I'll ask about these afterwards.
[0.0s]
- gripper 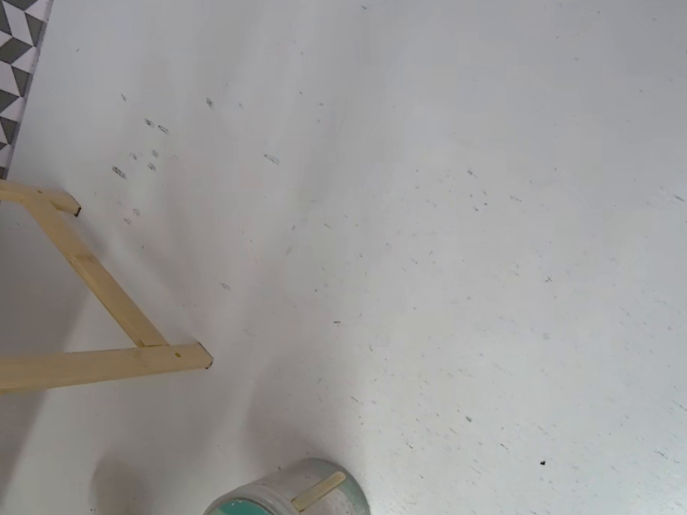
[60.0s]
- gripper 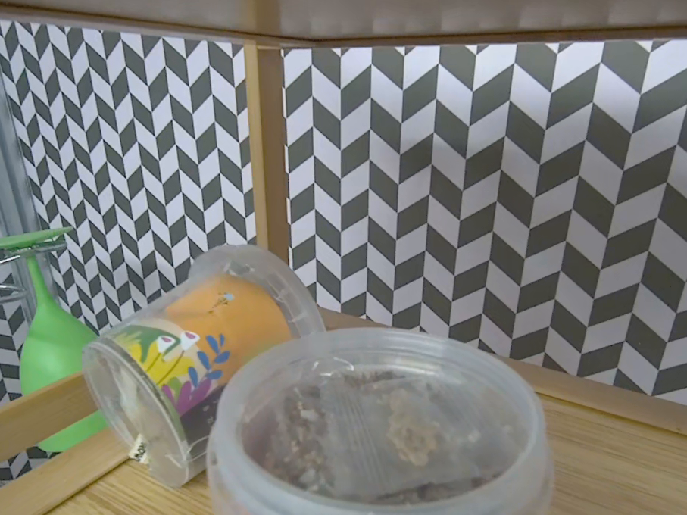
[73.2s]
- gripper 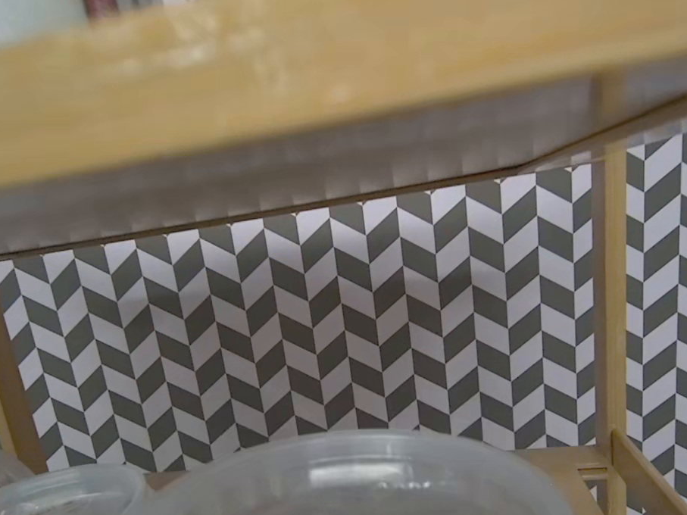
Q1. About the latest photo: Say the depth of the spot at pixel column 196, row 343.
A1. 40.1 centimeters

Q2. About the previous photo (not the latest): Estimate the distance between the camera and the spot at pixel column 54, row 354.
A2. 40.6 centimeters

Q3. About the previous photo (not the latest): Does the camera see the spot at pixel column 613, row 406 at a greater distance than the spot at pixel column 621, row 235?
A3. no

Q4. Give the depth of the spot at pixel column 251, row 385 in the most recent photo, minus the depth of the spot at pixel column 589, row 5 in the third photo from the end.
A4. 10.9 centimeters

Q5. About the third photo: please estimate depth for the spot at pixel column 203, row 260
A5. 39.4 centimeters

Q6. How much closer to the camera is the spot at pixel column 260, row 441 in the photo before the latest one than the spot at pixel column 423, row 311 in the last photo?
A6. 28.6 centimeters

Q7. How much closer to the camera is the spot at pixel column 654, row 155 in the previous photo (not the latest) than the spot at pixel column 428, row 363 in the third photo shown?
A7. 6.7 centimeters

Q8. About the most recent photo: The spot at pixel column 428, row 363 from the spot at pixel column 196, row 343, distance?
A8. 18.6 centimeters

